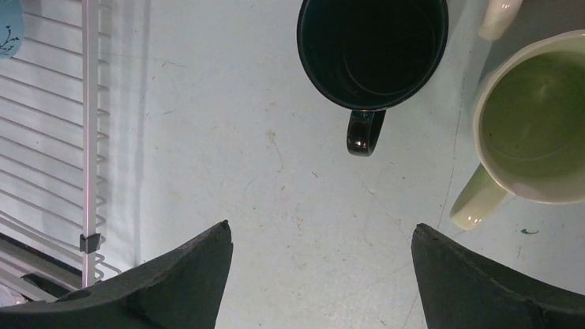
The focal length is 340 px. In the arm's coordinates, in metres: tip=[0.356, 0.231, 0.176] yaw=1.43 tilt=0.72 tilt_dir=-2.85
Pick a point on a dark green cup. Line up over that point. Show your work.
Dark green cup: at (372, 41)
Spot straight below the gripper: (386, 165)
Gap right in the image: about -0.014 m
Gap up in the image: about 0.101 m
Image right, in the arm's axes = (cos(yaw), sin(yaw)) = (cos(1.43), sin(1.43)) = (0.140, 0.990)
Image up, in the arm's axes = (-sin(yaw), cos(yaw)) = (-0.990, 0.140)
Move = gap right * image right + gap up * image up = -0.014 * (0.140, 0.990) + 0.101 * (-0.990, 0.140) = (-0.102, 0.000) m
Target = tip + move = (0.356, 0.231) + (-0.102, 0.000) = (0.254, 0.231) m
Length of the move = sqrt((-0.102)^2 + 0.000^2) = 0.102 m
Already lined up (within 0.02 m)? 0.102 >= 0.02, so no
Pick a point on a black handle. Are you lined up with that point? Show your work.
Black handle: at (365, 126)
Spot straight below the gripper: (386, 165)
Gap right in the image: about -0.003 m
Gap up in the image: about 0.039 m
Image right, in the arm's axes = (cos(yaw), sin(yaw)) = (cos(1.43), sin(1.43)) = (0.140, 0.990)
Image up, in the arm's axes = (-sin(yaw), cos(yaw)) = (-0.990, 0.140)
Move = gap right * image right + gap up * image up = -0.003 * (0.140, 0.990) + 0.039 * (-0.990, 0.140) = (-0.039, 0.002) m
Target = tip + move = (0.356, 0.231) + (-0.039, 0.002) = (0.317, 0.233) m
Length of the move = sqrt((-0.039)^2 + 0.002^2) = 0.039 m
Lined up (within 0.02 m)? 0.039 >= 0.02, so no
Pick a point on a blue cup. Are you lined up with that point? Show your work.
Blue cup: at (13, 32)
Spot straight below the gripper: (386, 165)
Gap right in the image: about -0.360 m
Gap up in the image: about 0.121 m
Image right, in the arm's axes = (cos(yaw), sin(yaw)) = (cos(1.43), sin(1.43)) = (0.140, 0.990)
Image up, in the arm's axes = (-sin(yaw), cos(yaw)) = (-0.990, 0.140)
Move = gap right * image right + gap up * image up = -0.360 * (0.140, 0.990) + 0.121 * (-0.990, 0.140) = (-0.170, -0.339) m
Target = tip + move = (0.356, 0.231) + (-0.170, -0.339) = (0.186, -0.108) m
Length of the move = sqrt((-0.170)^2 + (-0.339)^2) = 0.379 m
Lined up (within 0.02 m)? 0.379 >= 0.02, so no
